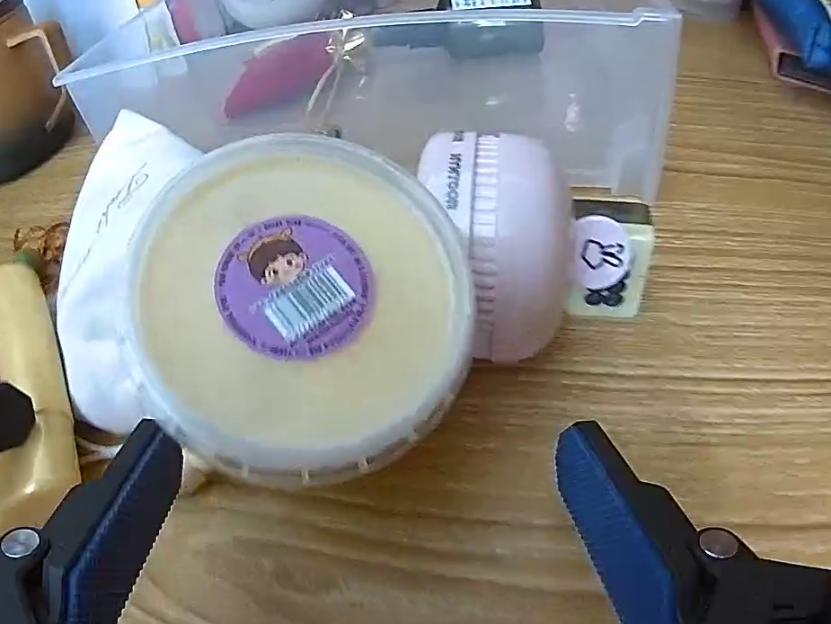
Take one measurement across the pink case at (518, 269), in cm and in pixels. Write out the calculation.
Real span ≈ 5.8 cm
Endpoints: (477, 133), (543, 347)
Span in pixels = √((543 − 477)² + (347 − 133)²) = 224 px
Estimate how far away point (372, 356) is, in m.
0.100
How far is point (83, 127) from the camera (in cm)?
35.7
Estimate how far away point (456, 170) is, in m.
0.130
